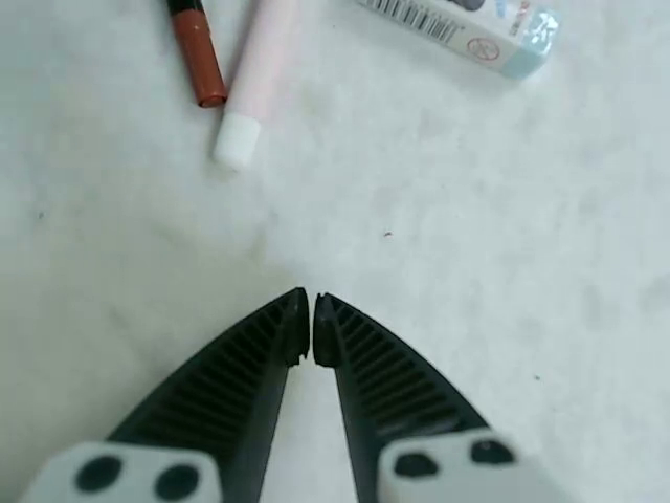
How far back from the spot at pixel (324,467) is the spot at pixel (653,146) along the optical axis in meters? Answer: My estimate is 0.035 metres.
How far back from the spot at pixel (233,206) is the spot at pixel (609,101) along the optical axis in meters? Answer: My estimate is 0.029 metres.
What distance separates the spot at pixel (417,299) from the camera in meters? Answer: Around 0.178 metres.
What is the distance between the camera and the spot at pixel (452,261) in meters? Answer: It's about 0.182 metres away.
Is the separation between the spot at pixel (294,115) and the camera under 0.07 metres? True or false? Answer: false
